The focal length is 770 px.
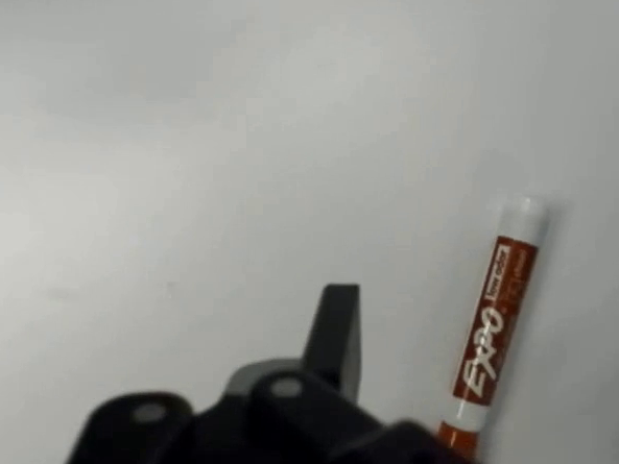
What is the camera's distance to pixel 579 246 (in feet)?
0.980

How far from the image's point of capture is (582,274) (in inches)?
11.72

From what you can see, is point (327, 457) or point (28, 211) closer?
point (327, 457)

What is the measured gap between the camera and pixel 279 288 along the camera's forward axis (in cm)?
30.9

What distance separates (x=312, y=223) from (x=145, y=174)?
0.226 ft

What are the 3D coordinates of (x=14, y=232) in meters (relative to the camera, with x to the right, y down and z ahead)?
(-0.114, 0.000, 0.320)

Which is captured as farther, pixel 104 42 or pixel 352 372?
pixel 104 42

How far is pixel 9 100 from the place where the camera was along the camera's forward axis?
0.323 meters

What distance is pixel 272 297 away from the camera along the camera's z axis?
0.309 metres

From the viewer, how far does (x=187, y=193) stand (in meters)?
0.315

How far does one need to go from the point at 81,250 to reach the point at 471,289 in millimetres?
155

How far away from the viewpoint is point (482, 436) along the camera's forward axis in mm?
299

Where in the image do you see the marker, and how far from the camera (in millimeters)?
(493,318), 289 millimeters

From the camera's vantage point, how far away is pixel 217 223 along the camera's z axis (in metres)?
0.313

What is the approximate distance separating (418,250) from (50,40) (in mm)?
169

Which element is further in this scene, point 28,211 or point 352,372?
point 28,211

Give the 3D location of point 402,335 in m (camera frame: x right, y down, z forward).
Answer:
(0.037, 0.041, 0.304)

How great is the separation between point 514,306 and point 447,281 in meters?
0.029
